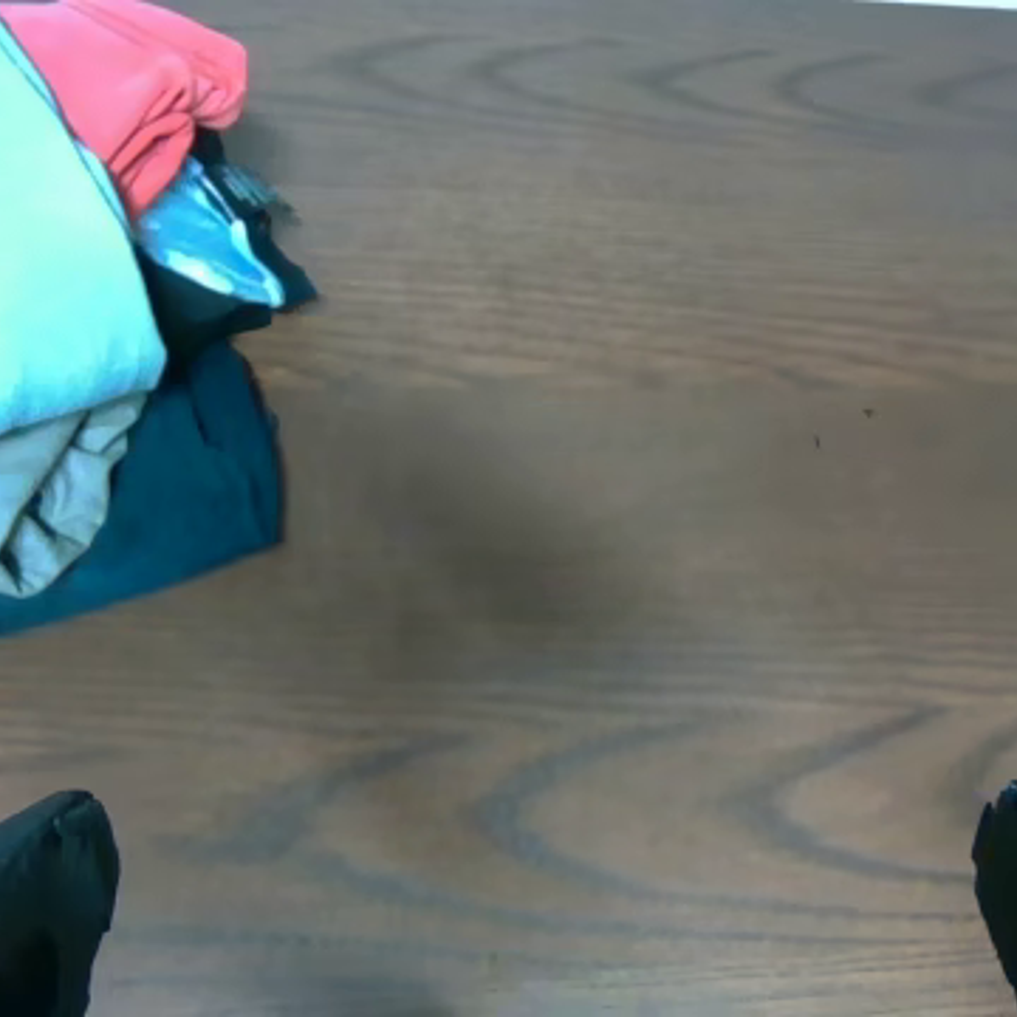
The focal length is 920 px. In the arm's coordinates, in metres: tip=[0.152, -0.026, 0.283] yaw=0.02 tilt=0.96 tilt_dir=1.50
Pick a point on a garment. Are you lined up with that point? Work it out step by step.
Garment: pixel (142, 72)
Spot straight below the gripper: (452, 962)
Offset right in the picture ~ -0.156 m
Offset up in the picture ~ 0.340 m
Picture right, in the arm's axes = (cos(yaw), sin(yaw)) = (cos(0.02), sin(0.02)) = (1.000, 0.020)
Picture up, in the arm's axes = (-sin(yaw), cos(yaw)) = (-0.020, 1.000)
Move = offset right * picture right + offset up * picture up = -0.156 * (1.000, 0.020) + 0.340 * (-0.020, 1.000) = (-0.163, 0.337) m
Goal = tip + move = (0.152, -0.026) + (-0.163, 0.337) = (-0.011, 0.311) m
Length of the move = sqrt((-0.163)**2 + 0.337**2) = 0.374 m
Lined up (within 0.02 m)? 0.374 >= 0.02, so no
